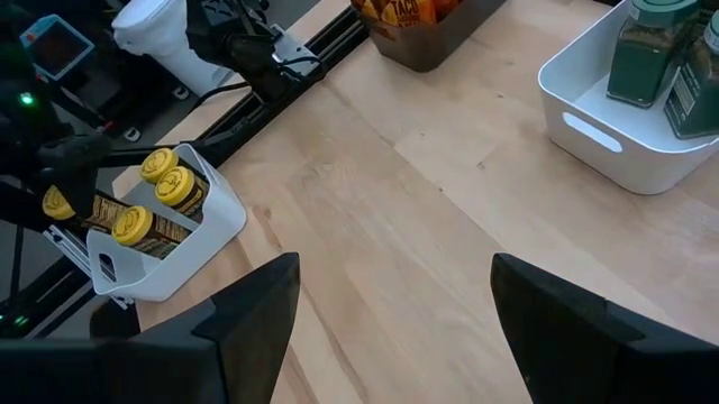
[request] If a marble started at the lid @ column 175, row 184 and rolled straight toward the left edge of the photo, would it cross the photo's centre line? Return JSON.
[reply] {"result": "no"}
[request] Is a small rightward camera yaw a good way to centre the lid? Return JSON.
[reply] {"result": "no"}
